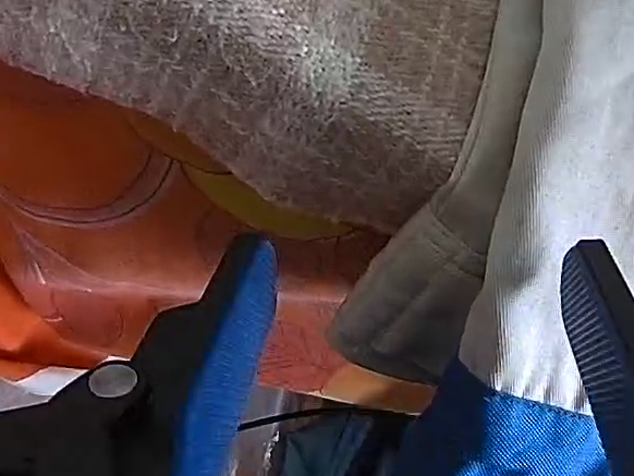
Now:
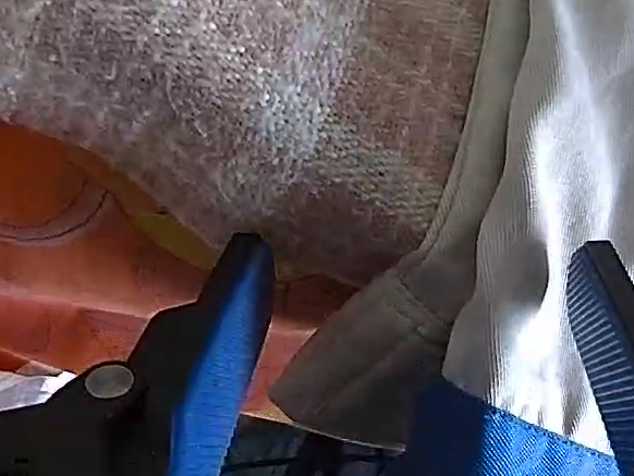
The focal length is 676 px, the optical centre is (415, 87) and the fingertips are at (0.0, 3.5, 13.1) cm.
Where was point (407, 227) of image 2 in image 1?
[436, 161]
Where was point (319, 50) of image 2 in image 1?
[349, 11]
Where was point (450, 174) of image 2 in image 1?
[473, 115]
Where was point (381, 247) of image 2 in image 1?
[413, 182]
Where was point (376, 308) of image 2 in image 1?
[413, 243]
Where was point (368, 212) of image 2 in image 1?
[399, 147]
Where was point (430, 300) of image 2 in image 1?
[462, 231]
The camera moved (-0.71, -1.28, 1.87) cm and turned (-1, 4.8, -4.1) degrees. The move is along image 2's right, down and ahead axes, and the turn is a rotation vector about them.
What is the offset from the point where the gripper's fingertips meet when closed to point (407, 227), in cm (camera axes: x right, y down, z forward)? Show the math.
In image 1: (436, 161)
Lens distortion: small
Without the rotation = (436, 161) rotated by (1, -4.8, 4.1) degrees = (374, 148)
Parallax in y = 148 - 227 = -79 px
Pixels from centre = 148 - 87 = 61 px
Depth = (focal length * move down - pixels from centre * move ahead) / parallax = (676 * (-1.28) - 61 * 1.87) / (-79) = (-865.28 - 114.07) / (-79) = -979.35 / (-79) = 12.4 cm
Right of the camera = (x - centre x) * depth / focal length = (407 - 415) * 12.4 / 676 = -0.1 cm
Down from the camera = (y - centre y) * depth / focal length = (227 - 87) * 12.4 / 676 = 2.6 cm
From the fingertips = (right, down, depth) - fingertips = (-0.1, 2.6, 12.4) - (0.0, 3.5, 13.1) = (-0.1, -0.9, -0.7) cm
Between the fingers? maybe
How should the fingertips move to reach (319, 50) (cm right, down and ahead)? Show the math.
In image 1: (349, 11)
Lens distortion: small
Without the rotation = (349, 11) rotated by (1, -4.8, 4.1) degrees = (297, -9)
Parallax in y = -9 - 50 = -59 px
Pixels from centre = -9 - 87 = -96 px
Depth = (focal length * move down - pixels from centre * move ahead) / parallax = (676 * (-1.28) - (-96) * 1.87) / (-59) = (-865.28 - (-179.52)) / (-59) = -685.76 / (-59) = 11.6 cm
Right of the camera = (x - centre x) * depth / focal length = (319 - 415) * 11.6 / 676 = -1.6 cm
Down from the camera = (y - centre y) * depth / focal length = (50 - 87) * 11.6 / 676 = -0.6 cm
From the fingertips = (right, down, depth) - fingertips = (-1.6, -0.6, 11.6) - (0.0, 3.5, 13.1) = (-1.6, -4.1, -1.5) cm
Between the fingers? no
